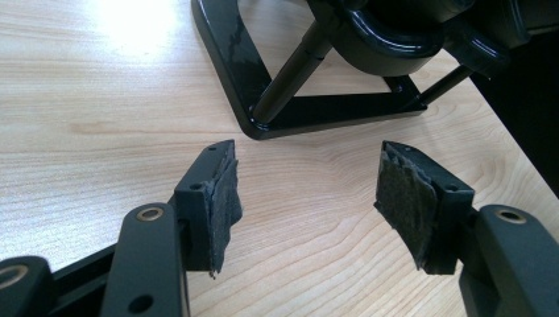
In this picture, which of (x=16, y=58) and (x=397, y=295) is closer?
(x=16, y=58)

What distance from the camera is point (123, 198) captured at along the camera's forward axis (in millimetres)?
144

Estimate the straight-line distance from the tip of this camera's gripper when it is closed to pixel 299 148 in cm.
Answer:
11.4

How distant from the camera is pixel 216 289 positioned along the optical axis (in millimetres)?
146

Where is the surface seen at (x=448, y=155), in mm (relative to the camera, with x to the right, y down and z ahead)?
(208, -4, 351)

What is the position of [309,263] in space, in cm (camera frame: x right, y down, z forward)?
(1.9, 6.6, 18.0)

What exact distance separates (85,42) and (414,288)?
0.926 ft

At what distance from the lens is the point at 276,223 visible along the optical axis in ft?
0.597

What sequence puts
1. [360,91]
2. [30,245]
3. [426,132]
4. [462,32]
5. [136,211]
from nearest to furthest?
[136,211], [30,245], [462,32], [360,91], [426,132]

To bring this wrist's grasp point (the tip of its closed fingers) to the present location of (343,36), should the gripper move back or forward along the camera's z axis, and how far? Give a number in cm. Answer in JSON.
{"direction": "forward", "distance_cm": 2.6}

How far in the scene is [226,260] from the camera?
15.5cm

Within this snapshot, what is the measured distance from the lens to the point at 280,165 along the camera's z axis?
206mm

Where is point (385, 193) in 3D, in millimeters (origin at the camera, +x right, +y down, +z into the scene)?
(38, 12, 102)

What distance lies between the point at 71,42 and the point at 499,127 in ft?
1.996

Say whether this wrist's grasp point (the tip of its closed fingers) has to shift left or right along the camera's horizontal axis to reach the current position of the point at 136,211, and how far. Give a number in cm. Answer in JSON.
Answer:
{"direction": "left", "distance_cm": 4.5}

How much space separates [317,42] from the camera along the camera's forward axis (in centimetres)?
14.9

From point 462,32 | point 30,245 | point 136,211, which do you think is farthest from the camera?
point 462,32

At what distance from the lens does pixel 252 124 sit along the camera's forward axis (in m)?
0.198

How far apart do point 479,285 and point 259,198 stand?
133mm

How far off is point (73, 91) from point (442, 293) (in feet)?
0.964

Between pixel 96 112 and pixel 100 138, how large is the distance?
16mm

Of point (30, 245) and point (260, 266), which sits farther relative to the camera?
point (260, 266)

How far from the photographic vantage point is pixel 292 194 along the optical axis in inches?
7.85

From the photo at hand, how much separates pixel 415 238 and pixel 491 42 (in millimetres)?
234

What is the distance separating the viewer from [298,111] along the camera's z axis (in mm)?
227

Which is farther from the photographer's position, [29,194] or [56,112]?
[56,112]

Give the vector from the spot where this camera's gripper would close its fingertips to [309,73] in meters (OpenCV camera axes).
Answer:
(0.007, -0.051, 0.054)
